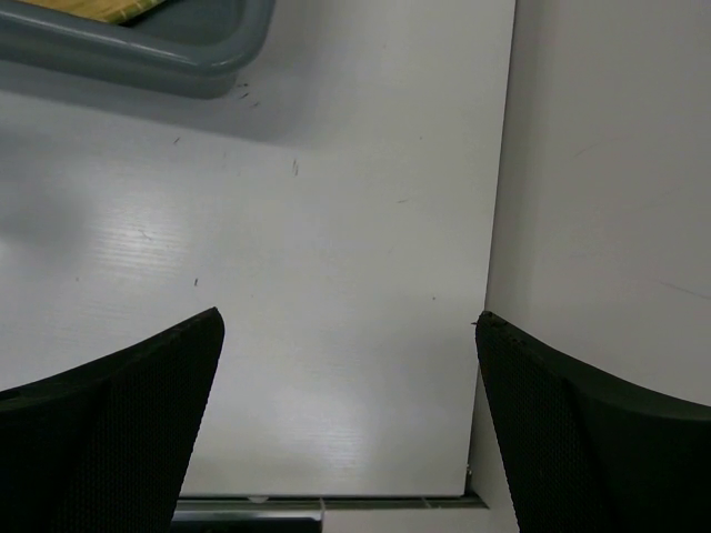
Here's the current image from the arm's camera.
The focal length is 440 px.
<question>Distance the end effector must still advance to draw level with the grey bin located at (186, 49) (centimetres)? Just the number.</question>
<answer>21.9</answer>
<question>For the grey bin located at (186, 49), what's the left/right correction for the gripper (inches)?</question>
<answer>left 4.7</answer>
